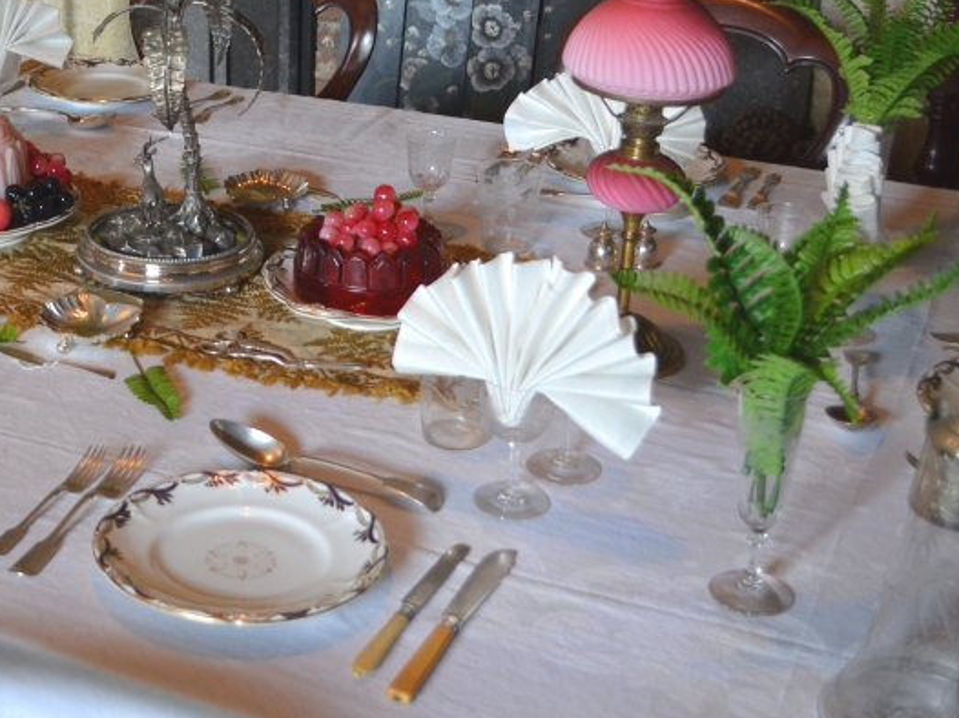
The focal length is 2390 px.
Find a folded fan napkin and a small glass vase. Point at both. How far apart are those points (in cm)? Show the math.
Folded fan napkin: at (533, 345), depth ≈ 216.9 cm
Small glass vase: at (763, 498), depth ≈ 204.7 cm
Gap in the image plane ≈ 21.5 cm
Depth gap = 216.9 − 204.7 = 12.2 cm
Straight-line distance = √(gap in the image plane² + depth gap²) = √(21.5² + 12.2²) = 24.7 cm
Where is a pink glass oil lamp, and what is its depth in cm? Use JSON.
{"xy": [646, 79], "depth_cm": 235.4}
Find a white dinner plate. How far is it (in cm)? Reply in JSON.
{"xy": [241, 545], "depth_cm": 213.6}
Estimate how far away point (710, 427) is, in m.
2.35
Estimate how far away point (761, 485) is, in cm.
204.4
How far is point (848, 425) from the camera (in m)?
2.36
